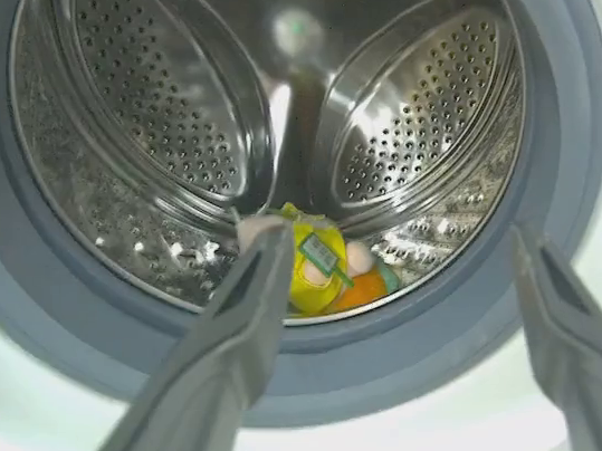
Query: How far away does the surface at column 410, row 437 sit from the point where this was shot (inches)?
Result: Around 14.5 in.
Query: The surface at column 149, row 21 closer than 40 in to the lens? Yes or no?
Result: Yes.
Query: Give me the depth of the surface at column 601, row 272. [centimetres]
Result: I'd estimate 29.7 cm.
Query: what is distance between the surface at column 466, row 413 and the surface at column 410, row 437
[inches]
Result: approx 1.6 in
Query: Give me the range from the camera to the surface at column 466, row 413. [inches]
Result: Roughly 14.1 in from the viewpoint.
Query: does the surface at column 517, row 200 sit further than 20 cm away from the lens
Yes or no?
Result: Yes.
